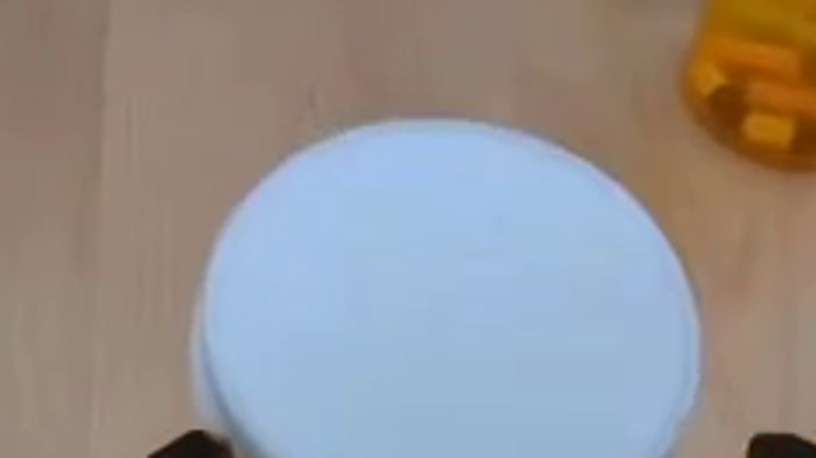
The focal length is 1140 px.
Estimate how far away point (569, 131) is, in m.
0.21
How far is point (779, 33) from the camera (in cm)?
19.0
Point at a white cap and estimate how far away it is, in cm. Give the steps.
Pixel: (450, 330)
Edges: (208, 283), (691, 404)
Apparent size = sqrt((691 - 208)^2 + (404 - 283)^2) = 498 px
True size: about 4.3 cm
Distance = focal length * true size / apparent size = 1140 * 4.3 / 498 = 9.8 cm
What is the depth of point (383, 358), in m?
0.10
